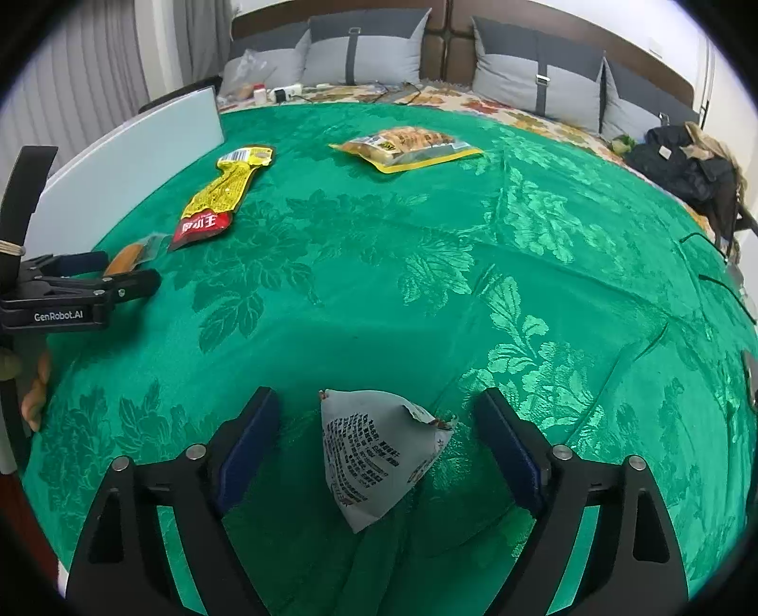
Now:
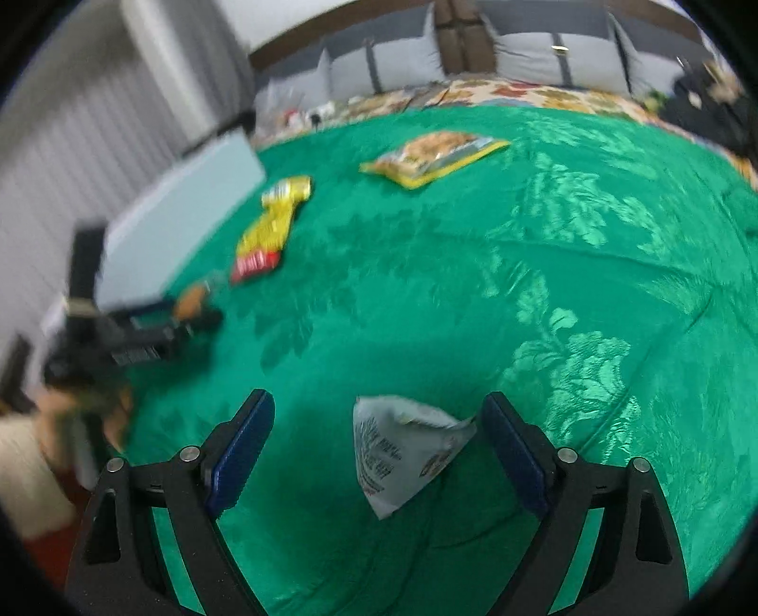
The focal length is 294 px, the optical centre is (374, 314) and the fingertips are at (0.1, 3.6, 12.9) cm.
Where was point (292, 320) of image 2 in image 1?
[239, 295]
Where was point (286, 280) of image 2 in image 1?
[234, 250]
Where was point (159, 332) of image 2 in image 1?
[90, 294]
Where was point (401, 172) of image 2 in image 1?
[374, 157]
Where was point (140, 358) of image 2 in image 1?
[65, 322]
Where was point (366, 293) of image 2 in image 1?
[327, 274]
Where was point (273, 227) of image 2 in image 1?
[226, 190]
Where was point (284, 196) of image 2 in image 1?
[242, 160]
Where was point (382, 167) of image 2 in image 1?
[354, 149]
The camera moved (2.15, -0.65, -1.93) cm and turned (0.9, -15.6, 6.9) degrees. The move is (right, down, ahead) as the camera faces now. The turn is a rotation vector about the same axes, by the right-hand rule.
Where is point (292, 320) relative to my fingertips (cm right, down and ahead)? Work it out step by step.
In image 1: (239, 295)
Lens distortion: too large to triangulate
Estimated depth ≈ 19.6 cm
Right of the camera ≈ -5.7 cm
Down from the camera ≈ 0.4 cm
Offset = (right, down, depth) − fingertips = (-5.7, 0.4, 19.6) − (0.1, 3.6, 12.9) = (-5.8, -3.2, 6.7) cm
Between the fingers? no
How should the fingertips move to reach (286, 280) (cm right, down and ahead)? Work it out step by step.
In image 1: (234, 250)
Lens distortion: too large to triangulate
Estimated depth ≈ 22.6 cm
Right of the camera ≈ -7.1 cm
Down from the camera ≈ -2.7 cm
Offset = (right, down, depth) − fingertips = (-7.1, -2.7, 22.6) − (0.1, 3.6, 12.9) = (-7.2, -6.3, 9.7) cm
Between the fingers? no
